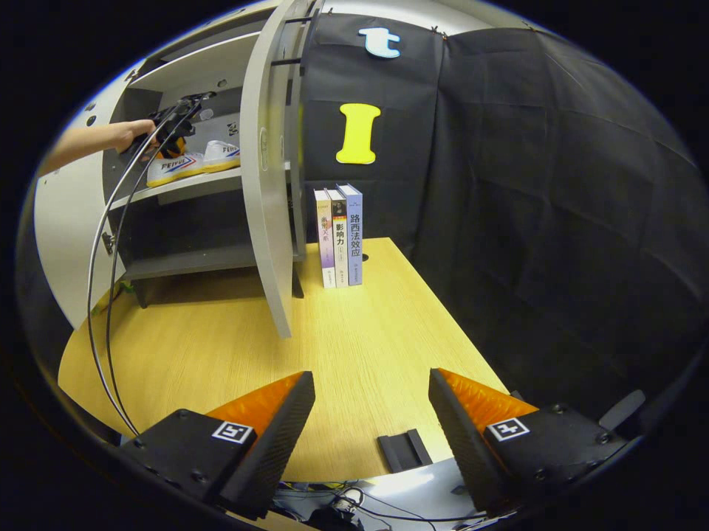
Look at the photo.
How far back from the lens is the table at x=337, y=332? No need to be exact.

From the viewpoint of this photo, the table at x=337, y=332 is 17 inches away.

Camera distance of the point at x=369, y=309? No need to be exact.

The range from the camera to the point at x=369, y=309 is 20 inches.

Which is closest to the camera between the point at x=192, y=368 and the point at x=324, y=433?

In the comparison between the point at x=192, y=368 and the point at x=324, y=433, the closer to the camera is the point at x=324, y=433.

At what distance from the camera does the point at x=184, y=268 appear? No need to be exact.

The range from the camera to the point at x=184, y=268 is 17 inches.

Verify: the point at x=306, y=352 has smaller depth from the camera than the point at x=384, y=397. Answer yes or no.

No.

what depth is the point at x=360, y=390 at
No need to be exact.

The picture puts the point at x=360, y=390 at a depth of 13 inches.

